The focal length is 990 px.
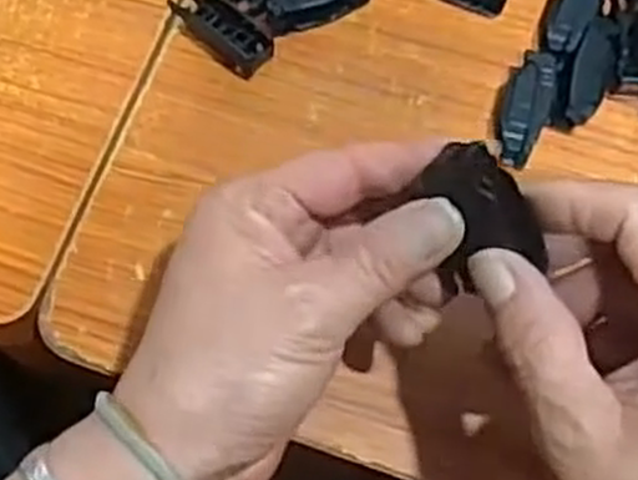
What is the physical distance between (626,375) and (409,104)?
17.5 centimetres

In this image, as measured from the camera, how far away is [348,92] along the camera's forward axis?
1.374 feet

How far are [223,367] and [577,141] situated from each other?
0.203m

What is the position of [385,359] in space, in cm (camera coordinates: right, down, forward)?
(2.5, 4.5, 37.7)

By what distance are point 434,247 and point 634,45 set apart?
17.2 cm

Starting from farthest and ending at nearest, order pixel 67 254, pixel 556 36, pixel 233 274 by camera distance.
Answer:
pixel 556 36 > pixel 67 254 > pixel 233 274

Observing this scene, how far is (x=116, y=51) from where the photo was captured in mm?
421

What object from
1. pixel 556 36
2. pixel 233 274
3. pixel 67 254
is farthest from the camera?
pixel 556 36

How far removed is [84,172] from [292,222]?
0.123 meters

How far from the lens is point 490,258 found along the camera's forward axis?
0.303m

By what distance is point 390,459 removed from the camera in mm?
361

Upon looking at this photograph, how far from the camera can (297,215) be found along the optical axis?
0.315m

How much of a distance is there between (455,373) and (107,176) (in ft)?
0.519

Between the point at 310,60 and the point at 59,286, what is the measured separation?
0.472 ft

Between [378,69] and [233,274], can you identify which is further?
[378,69]

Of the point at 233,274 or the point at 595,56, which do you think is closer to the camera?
the point at 233,274

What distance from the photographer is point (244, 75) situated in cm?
41.6

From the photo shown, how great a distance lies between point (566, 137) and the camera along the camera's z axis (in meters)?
0.419

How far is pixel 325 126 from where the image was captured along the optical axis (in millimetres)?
413

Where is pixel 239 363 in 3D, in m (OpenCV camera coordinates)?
(-0.024, 0.036, 0.290)

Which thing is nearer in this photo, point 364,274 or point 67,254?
point 364,274

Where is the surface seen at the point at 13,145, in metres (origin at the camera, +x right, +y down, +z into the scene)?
(-0.128, -0.040, 0.401)

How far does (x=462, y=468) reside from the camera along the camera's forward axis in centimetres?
36.5
